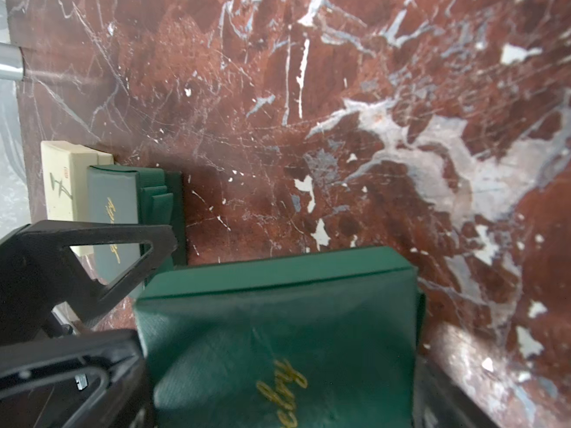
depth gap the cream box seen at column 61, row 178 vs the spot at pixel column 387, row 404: 170 millimetres
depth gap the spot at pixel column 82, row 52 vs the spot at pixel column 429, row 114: 178 millimetres
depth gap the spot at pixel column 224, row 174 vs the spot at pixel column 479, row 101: 84 millimetres
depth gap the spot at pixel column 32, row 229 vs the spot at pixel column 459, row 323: 50 millimetres
